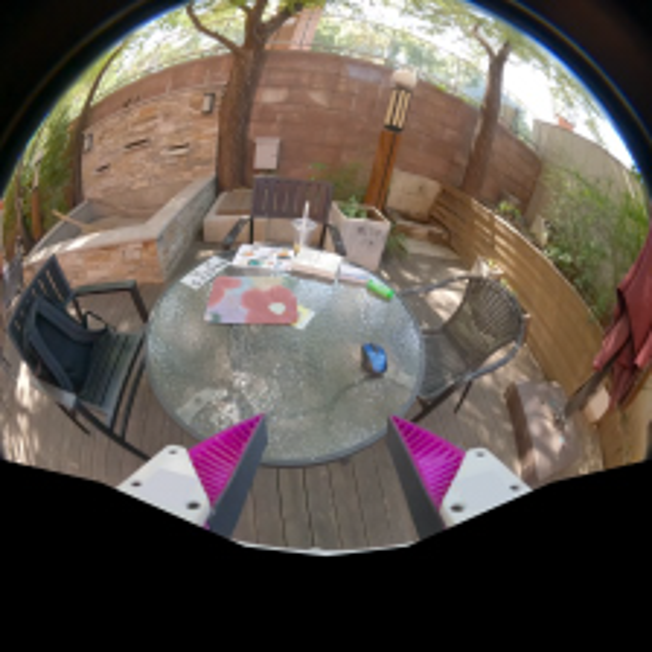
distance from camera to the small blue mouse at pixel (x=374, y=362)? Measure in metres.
Approximately 0.582 m.

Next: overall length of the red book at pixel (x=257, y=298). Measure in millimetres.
Approximately 244 mm.

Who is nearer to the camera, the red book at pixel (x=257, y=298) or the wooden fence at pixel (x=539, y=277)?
The red book.

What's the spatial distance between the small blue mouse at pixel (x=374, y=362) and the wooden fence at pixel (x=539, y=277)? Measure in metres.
Approximately 2.355 m.

